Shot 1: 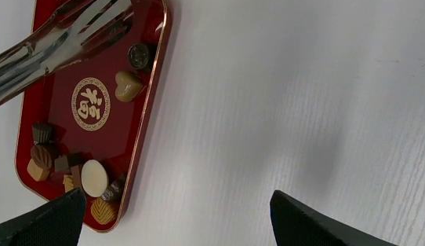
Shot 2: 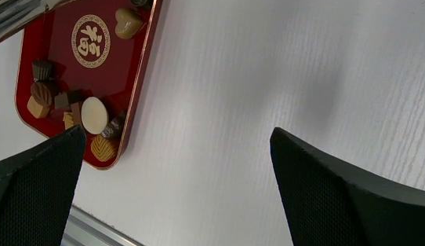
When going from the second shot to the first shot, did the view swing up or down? Up
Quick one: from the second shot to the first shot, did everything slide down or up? Down
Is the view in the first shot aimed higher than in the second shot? Yes
